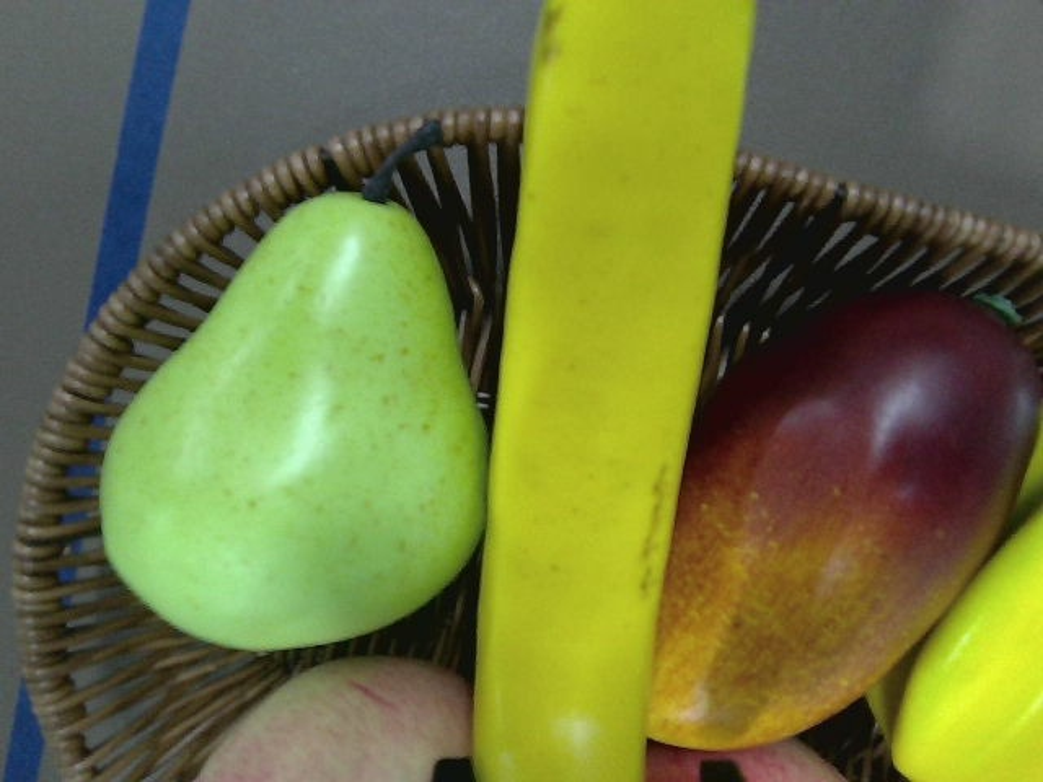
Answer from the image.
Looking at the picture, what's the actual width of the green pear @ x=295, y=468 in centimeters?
Roughly 6.9 cm.
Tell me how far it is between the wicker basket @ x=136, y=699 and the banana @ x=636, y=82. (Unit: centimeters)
It's about 19.1 cm.
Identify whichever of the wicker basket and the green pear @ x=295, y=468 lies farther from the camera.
That's the wicker basket.
